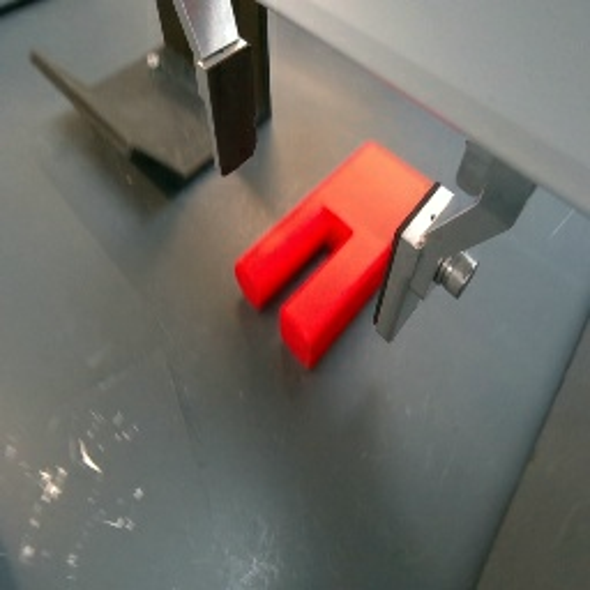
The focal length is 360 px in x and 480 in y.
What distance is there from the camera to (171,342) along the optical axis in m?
0.174

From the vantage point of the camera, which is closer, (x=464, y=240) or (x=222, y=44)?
(x=464, y=240)

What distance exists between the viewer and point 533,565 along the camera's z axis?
11.2 centimetres

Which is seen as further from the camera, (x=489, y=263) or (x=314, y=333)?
(x=489, y=263)

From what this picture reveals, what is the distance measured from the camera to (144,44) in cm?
31.4

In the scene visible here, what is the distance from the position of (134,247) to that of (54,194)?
0.071m

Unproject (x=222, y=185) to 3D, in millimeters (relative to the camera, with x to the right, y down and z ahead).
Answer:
(-41, -52, 225)

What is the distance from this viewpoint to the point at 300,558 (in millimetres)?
130

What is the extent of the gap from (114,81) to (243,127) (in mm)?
181

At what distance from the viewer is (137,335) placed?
0.175m

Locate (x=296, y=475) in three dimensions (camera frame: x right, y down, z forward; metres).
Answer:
(0.003, 0.054, 0.144)

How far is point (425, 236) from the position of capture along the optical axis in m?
0.112

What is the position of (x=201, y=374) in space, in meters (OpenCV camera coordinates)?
(-0.040, 0.027, 0.165)

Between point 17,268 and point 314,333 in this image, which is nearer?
point 314,333

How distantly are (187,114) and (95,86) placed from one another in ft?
0.268

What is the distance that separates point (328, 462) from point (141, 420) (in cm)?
8.1

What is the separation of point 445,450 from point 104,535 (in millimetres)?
136

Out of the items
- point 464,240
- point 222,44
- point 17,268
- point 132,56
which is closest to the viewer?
point 464,240

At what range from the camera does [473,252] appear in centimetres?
19.6

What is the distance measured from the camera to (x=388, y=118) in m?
0.256

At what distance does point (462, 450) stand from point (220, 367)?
107 mm

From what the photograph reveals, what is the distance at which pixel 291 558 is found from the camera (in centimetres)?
13.0

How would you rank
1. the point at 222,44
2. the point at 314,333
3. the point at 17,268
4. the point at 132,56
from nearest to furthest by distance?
the point at 222,44 < the point at 314,333 < the point at 17,268 < the point at 132,56
